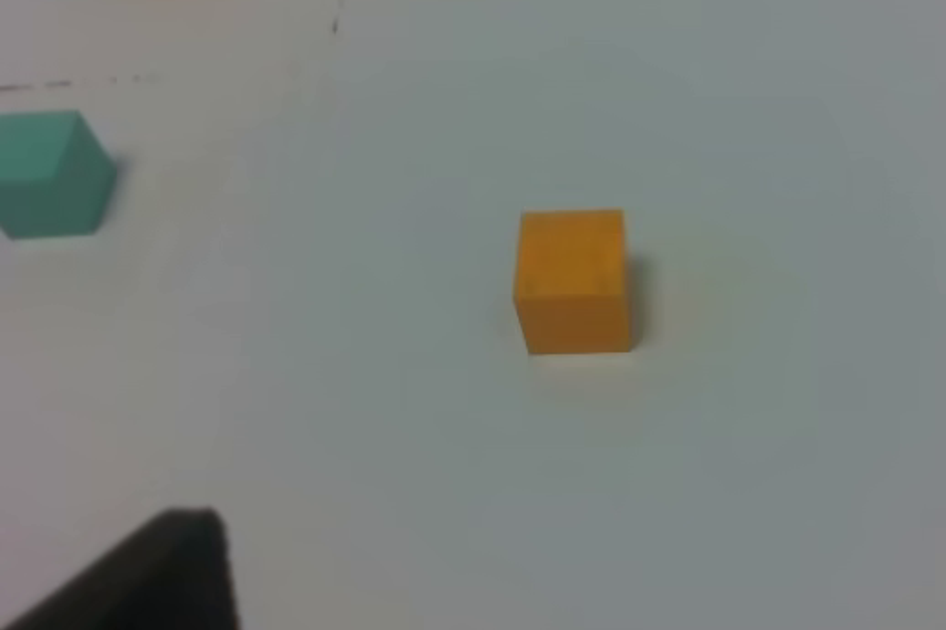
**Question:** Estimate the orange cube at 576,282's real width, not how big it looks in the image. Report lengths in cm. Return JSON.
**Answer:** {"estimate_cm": 4}

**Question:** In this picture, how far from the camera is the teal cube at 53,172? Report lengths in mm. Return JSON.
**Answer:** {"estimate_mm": 464}

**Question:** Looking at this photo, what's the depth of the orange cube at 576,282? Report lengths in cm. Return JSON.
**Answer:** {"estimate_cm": 40}

